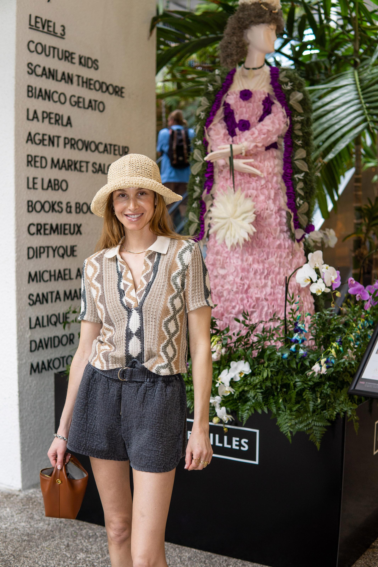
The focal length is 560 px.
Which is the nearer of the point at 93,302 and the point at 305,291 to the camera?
the point at 93,302

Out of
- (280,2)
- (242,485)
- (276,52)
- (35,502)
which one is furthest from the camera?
(276,52)

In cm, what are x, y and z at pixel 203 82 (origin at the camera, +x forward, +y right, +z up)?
(454, 12, 163)

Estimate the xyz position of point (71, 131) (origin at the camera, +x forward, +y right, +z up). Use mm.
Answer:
(3129, -653, 848)

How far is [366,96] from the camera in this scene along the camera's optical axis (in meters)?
3.14

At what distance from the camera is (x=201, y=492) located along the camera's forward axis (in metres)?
2.28

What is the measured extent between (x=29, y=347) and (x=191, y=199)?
1144mm

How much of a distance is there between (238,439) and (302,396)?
0.99 ft

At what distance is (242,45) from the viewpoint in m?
2.89

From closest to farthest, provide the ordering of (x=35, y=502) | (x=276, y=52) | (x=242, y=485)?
(x=242, y=485), (x=35, y=502), (x=276, y=52)

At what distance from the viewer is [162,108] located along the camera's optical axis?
10820mm

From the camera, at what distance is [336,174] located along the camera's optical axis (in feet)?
13.8

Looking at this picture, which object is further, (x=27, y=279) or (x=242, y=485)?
(x=27, y=279)

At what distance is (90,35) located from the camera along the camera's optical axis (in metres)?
3.23

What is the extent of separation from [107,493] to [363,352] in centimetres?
133

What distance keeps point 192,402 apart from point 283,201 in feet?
3.77

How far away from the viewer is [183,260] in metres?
1.53

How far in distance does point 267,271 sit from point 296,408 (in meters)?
0.86

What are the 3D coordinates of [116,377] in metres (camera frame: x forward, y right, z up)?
(1.49, -0.19, -0.25)

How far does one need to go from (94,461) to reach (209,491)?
87cm

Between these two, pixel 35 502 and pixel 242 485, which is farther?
pixel 35 502

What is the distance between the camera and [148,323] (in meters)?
1.47

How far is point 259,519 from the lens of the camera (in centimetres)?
218
